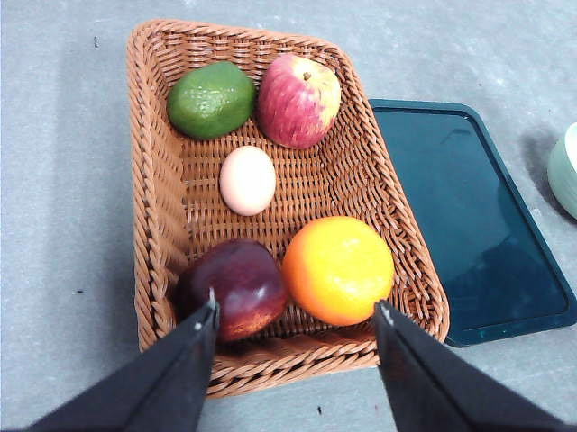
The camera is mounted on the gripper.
**Question:** Along whichever side is longest, how long is the green fruit at x=211, y=101 (inches)? Use a full sentence.
**Answer:** The longest measurement of the green fruit at x=211, y=101 is around 3.0 inches.

**Question:** is the egg at x=247, y=180 thinner than 1 inch across
Return a boolean.
**Answer:** False

**Question:** Hey, how wide's the red-yellow apple at x=299, y=94 (inches)? Use a full sentence.
**Answer:** Side to side, the width of the red-yellow apple at x=299, y=94 is about 2.6 inches.

